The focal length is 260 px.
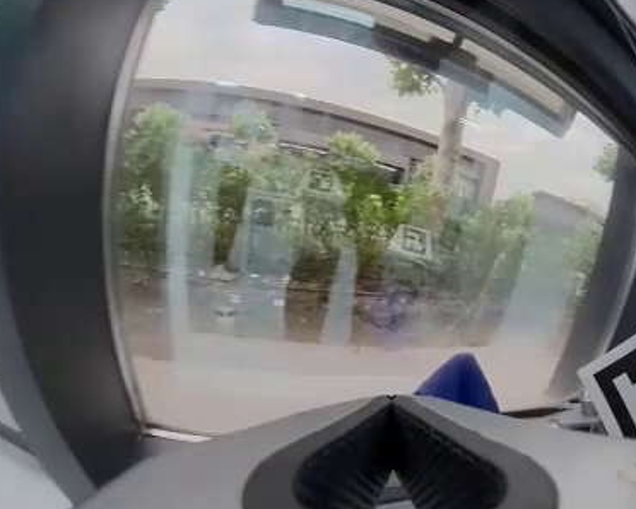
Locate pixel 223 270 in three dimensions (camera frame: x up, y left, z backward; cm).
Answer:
(-2.1, 13.0, -36.1)

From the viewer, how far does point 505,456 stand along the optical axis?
0.144ft

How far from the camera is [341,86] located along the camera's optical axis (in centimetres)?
29.4

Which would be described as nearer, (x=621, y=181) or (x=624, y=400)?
(x=624, y=400)

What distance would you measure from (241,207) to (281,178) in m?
0.06

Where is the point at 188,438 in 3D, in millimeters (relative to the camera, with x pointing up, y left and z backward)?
(-243, 193, -310)

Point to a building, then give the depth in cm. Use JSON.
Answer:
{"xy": [312, 115], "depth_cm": 30.9}

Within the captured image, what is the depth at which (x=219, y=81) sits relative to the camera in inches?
11.52

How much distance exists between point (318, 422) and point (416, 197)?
1.074ft

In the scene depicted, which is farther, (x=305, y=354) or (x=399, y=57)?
(x=305, y=354)

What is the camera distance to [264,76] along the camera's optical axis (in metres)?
0.29

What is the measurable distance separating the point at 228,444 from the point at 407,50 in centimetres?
40.8

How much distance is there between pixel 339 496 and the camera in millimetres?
65

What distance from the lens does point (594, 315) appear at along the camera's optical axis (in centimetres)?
35.8

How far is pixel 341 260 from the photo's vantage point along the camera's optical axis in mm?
364

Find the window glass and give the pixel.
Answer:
(346,286)

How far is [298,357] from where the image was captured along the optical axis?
1.303ft

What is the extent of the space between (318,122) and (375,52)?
4.53 inches

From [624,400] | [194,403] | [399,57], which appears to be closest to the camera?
[624,400]
